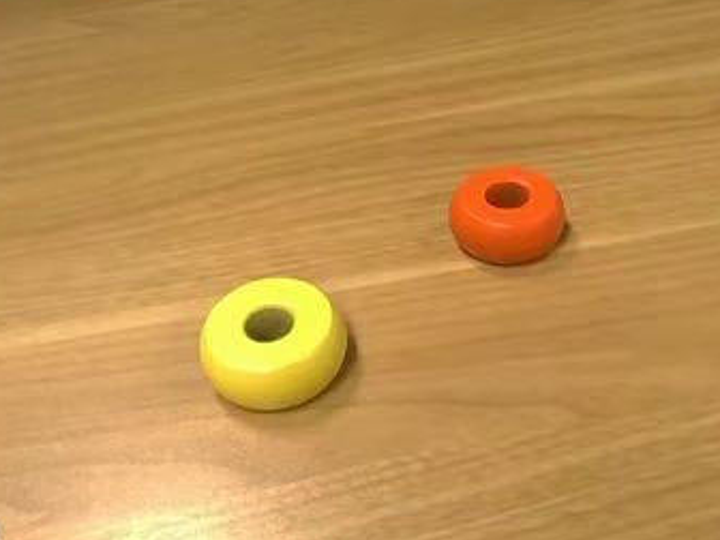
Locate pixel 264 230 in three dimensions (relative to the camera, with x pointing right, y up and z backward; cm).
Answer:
(-3.9, 1.6, -34.6)

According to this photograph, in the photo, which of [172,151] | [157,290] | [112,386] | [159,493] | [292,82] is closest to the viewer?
[159,493]

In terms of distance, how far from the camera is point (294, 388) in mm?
267

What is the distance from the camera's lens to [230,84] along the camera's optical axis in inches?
17.35

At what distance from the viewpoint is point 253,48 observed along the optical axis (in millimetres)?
467

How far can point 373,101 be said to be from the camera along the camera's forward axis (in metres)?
0.414

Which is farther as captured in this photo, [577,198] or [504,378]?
[577,198]

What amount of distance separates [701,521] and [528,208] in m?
0.127

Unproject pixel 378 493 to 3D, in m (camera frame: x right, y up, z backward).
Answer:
(0.006, -0.066, -0.248)

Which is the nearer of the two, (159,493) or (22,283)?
(159,493)

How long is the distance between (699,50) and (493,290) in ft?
0.681

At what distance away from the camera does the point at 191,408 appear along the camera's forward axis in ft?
0.917

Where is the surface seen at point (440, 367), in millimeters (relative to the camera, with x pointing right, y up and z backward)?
(27, -33, -281)

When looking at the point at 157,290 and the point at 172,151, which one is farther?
the point at 172,151

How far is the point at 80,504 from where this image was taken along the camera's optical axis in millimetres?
256

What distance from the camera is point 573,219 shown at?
33.1cm

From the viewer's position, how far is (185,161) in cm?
39.0

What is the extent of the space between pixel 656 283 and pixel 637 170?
0.070 m

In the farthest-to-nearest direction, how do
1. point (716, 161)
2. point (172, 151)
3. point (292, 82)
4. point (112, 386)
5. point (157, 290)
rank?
point (292, 82) → point (172, 151) → point (716, 161) → point (157, 290) → point (112, 386)

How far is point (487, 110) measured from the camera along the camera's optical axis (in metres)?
0.397

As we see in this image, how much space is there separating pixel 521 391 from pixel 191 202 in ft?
0.561

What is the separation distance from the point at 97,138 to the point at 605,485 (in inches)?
11.48

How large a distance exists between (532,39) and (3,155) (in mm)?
275
